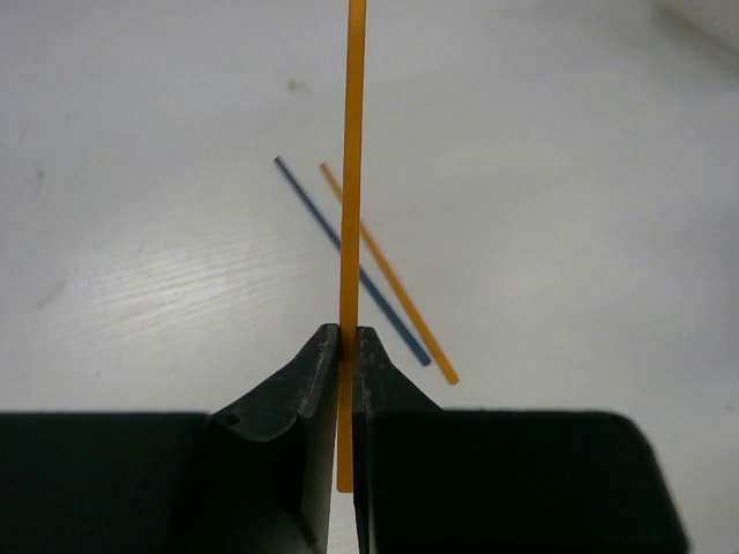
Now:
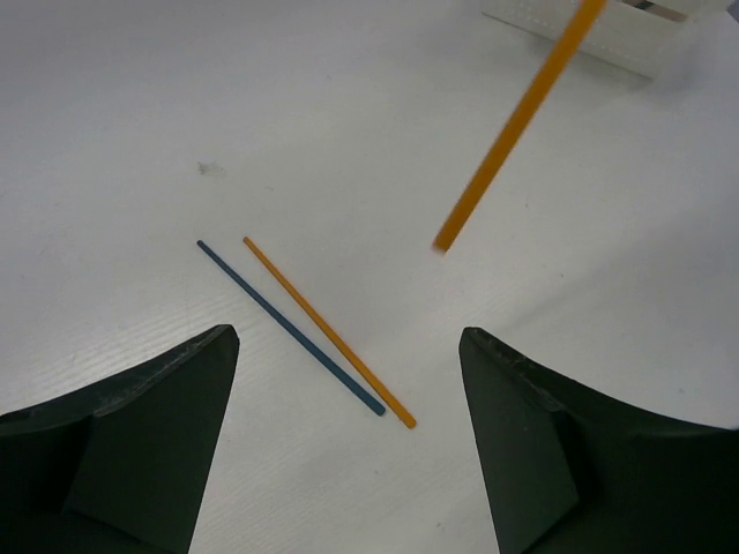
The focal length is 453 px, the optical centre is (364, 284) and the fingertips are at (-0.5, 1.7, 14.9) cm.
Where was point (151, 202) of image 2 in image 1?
[236, 110]
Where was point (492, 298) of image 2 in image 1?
[557, 274]
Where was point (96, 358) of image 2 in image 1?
[161, 253]
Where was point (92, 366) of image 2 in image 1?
[158, 260]
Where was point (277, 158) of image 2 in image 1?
[368, 88]
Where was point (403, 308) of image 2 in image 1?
[466, 265]
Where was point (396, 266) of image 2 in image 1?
[468, 221]
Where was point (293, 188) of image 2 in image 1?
[379, 122]
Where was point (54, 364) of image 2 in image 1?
[123, 250]
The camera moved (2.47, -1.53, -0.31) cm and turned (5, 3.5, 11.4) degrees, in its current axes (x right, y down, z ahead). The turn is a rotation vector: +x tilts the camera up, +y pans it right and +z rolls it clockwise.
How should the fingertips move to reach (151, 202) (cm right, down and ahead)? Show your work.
In image 1: (236, 110)
Lens distortion: small
Corrected for the turn = (236, 110) rotated by (-5, -3.5, -11.4) degrees = (181, 182)
Disparity in x = 181 - 151 = 30 px
Pixels from centre = 181 - 364 = -183 px
Depth = (focal length * move right - pixels from centre * move ahead) / disparity = (453 * 2.47 - (-183) * (-0.31)) / 30 = (1118.91 - 56.73) / 30 = 1062.18 / 30 = 35.4 cm
Right of the camera ~ -16.8 cm
Down from the camera ~ -6.4 cm
From the fingertips = (right, down, depth) - fingertips = (-16.8, -6.4, 35.4) - (-0.5, 1.7, 14.9) = (-16.3, -8.1, 20.5) cm
Would closing now pinch that exact spot? no
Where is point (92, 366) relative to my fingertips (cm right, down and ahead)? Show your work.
In image 1: (158, 260)
Lens distortion: small
Corrected for the turn = (158, 260) rotated by (-5, -3.5, -11.4) degrees = (126, 345)
Disparity in x = 126 - 92 = 34 px
Pixels from centre = 126 - 364 = -238 px
Depth = (focal length * move right - pixels from centre * move ahead) / disparity = (453 * 2.47 - (-238) * (-0.31)) / 34 = (1118.91 - 73.78) / 34 = 1045.13 / 34 = 30.7 cm
Right of the camera ~ -18.7 cm
Down from the camera ~ 5.7 cm
From the fingertips = (right, down, depth) - fingertips = (-18.7, 5.7, 30.7) - (-0.5, 1.7, 14.9) = (-18.2, 4.0, 15.8) cm
Would closing now pinch that exact spot? no
